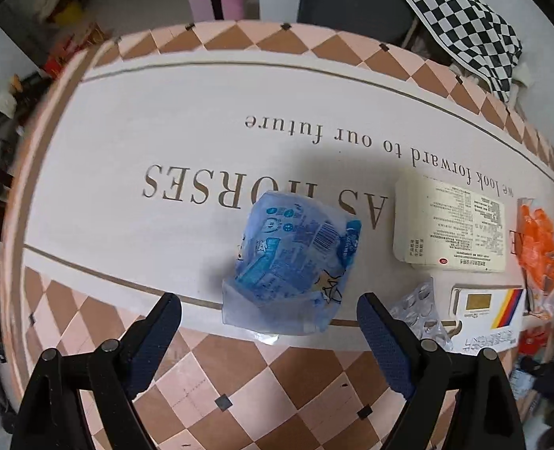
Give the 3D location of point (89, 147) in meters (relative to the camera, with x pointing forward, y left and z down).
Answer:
(0.180, 0.186, -0.079)

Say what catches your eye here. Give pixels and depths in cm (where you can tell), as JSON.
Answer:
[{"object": "cream printed box", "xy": [451, 228], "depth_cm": 17.7}, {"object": "orange plastic bag", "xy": [540, 251]}, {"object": "empty foil blister pack", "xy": [419, 310], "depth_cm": 16.3}, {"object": "checkered cloth", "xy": [467, 26]}, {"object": "crumpled blue plastic wrapper", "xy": [289, 263]}, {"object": "table", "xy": [186, 137], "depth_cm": 18.3}]

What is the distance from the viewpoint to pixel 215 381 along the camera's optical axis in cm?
15.0

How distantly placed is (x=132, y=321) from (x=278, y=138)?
187 millimetres

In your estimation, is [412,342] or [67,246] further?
[67,246]

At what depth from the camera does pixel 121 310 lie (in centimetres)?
15.6

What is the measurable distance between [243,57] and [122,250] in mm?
214

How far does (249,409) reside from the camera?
5.77 inches

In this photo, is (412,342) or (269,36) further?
(269,36)

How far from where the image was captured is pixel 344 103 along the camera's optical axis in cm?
19.5

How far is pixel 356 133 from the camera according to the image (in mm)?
189

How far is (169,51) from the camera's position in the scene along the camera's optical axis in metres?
0.204

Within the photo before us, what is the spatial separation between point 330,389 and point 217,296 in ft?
0.372

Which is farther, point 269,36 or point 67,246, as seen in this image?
point 269,36

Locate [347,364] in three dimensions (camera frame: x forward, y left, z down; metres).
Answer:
(0.156, -0.055, 0.105)

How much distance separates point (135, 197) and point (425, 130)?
0.896 feet

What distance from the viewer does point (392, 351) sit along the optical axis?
0.071 m

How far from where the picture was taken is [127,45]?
0.685 ft
